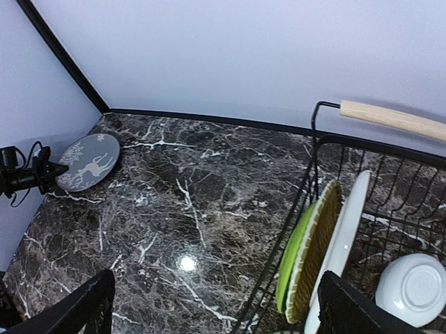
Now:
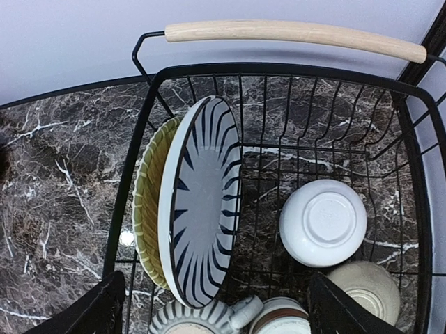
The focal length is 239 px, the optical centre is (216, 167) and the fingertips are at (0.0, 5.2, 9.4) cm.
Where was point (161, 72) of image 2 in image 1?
[324, 137]
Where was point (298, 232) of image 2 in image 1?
[395, 294]
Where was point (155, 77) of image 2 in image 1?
[319, 140]
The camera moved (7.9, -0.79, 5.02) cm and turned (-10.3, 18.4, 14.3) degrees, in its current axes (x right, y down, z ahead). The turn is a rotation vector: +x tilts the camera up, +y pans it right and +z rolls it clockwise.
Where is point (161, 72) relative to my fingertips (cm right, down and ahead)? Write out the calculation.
Same point in image 1: (324, 137)
Lens distortion: too large to triangulate
Depth: about 22.6 cm
Right of the camera: about -5.6 cm
Down from the camera: about -9.7 cm
From the fingertips = (right, down, depth) - fingertips = (-5.6, -9.7, 22.6) - (0.0, 5.2, 9.4) = (-5.6, -14.9, 13.2) cm
Would the fingertips close on that exact spot? no
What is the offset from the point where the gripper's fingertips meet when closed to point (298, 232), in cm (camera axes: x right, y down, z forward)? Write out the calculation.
Same point in image 1: (395, 294)
Lens distortion: too large to triangulate
Depth: about 23.7 cm
Right of the camera: about 8.7 cm
Down from the camera: about 6.9 cm
From the fingertips = (right, down, depth) - fingertips = (8.7, 6.9, 23.7) - (0.0, 5.2, 9.4) = (8.7, 1.7, 14.3) cm
Would the fingertips close on that exact spot? no
